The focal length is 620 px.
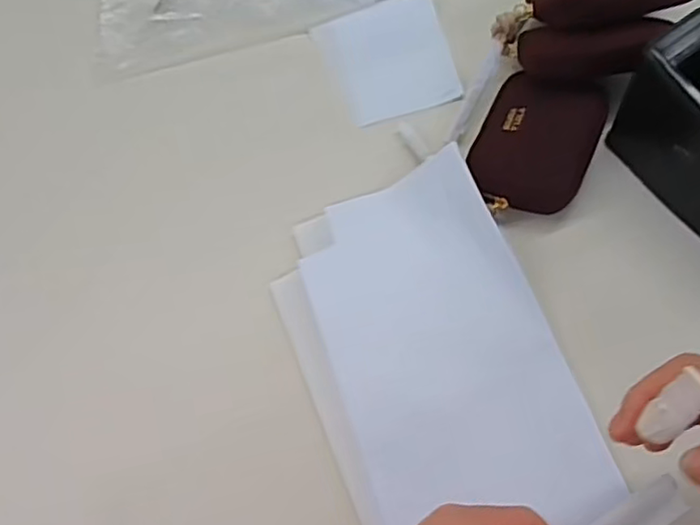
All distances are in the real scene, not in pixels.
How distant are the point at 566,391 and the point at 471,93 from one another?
0.233m

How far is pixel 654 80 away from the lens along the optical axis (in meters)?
0.364

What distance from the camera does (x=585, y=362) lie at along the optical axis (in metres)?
0.387

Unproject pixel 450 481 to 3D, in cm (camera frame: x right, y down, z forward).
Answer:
(6.0, 13.1, 35.9)

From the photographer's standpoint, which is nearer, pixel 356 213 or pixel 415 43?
pixel 356 213

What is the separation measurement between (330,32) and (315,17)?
0.076 feet

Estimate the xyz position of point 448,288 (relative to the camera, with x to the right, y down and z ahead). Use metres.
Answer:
(0.066, 0.017, 0.404)

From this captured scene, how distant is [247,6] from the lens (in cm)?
55.1

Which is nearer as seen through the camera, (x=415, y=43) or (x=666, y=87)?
(x=666, y=87)

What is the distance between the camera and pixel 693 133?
35.1cm

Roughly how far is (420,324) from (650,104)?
20.3 cm

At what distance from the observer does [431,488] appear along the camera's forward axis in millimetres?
361

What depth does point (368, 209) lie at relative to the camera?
44.3 centimetres

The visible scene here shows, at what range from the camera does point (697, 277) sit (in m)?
0.383

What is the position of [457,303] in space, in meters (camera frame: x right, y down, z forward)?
(0.071, 0.027, 0.399)

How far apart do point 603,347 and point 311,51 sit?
33.7 centimetres

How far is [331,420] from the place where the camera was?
1.280 feet

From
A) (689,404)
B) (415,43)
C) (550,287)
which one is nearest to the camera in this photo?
(689,404)

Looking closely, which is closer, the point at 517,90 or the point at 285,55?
the point at 517,90

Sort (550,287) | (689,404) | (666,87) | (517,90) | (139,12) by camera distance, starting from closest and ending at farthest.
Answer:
(689,404)
(666,87)
(550,287)
(517,90)
(139,12)

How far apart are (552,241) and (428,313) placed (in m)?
0.101

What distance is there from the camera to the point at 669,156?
0.375 m

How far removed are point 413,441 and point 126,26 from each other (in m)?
0.426
